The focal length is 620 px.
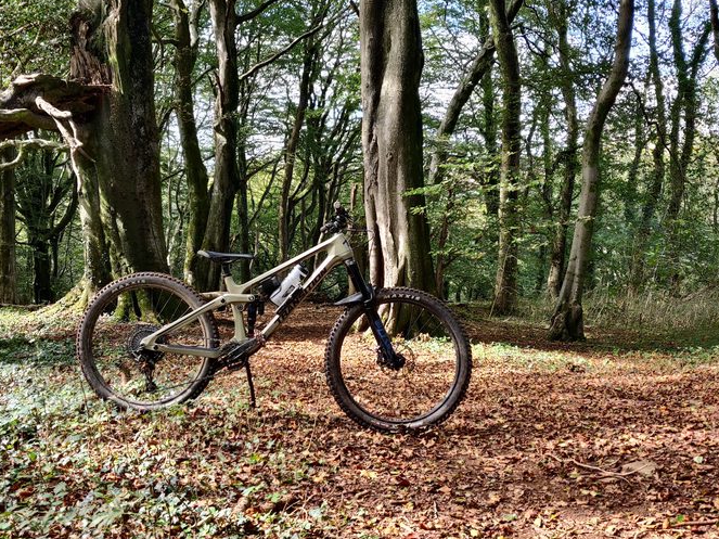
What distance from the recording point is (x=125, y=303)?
4.95m

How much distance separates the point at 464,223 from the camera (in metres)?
11.7

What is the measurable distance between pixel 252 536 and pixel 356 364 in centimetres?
181

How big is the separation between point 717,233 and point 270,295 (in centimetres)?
1127

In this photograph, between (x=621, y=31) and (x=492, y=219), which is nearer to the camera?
(x=621, y=31)

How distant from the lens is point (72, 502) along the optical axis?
2.59 meters

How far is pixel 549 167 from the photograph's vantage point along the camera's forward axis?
11825 millimetres

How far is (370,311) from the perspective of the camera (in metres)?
3.61

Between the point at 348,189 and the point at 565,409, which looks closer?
the point at 565,409

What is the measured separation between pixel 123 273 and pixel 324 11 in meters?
10.8

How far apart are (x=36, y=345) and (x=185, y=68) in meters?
7.01

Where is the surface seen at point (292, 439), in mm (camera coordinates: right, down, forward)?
(-385, 962, 3458)

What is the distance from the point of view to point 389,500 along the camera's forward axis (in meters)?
2.82

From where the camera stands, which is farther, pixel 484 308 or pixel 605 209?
pixel 484 308

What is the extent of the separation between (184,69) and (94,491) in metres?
10.5

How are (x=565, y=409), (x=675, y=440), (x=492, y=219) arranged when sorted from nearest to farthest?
(x=675, y=440)
(x=565, y=409)
(x=492, y=219)

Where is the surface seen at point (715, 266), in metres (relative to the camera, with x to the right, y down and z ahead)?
(6.69, -0.06, 12.22)

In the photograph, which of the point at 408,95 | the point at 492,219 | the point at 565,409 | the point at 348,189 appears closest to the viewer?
the point at 565,409

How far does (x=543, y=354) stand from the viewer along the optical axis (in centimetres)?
749

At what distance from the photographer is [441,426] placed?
3801 mm

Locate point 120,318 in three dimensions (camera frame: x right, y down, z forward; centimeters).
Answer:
(-177, 36, 444)

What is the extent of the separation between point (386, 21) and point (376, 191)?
7.06 ft

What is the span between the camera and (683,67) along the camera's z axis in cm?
1278
